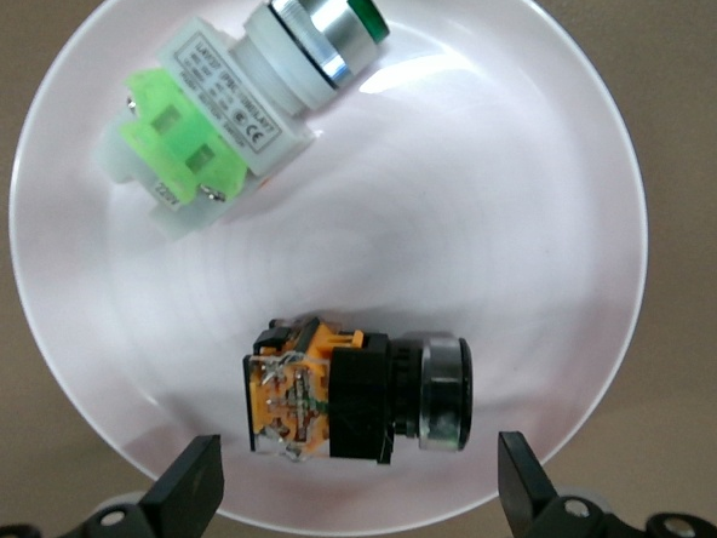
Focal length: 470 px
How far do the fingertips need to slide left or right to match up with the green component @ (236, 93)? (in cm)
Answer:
Left 2.7 centimetres.
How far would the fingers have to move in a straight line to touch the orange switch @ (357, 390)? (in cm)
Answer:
Roughly 3.5 centimetres.
